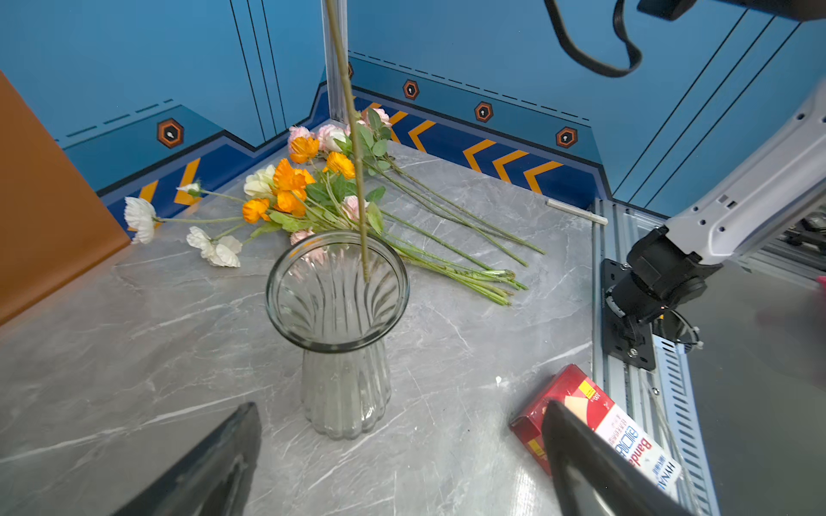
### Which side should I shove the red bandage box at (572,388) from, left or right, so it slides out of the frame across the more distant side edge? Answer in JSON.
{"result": "right"}

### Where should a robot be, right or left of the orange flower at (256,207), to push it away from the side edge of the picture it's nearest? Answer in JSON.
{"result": "left"}

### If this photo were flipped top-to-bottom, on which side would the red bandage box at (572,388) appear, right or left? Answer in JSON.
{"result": "right"}

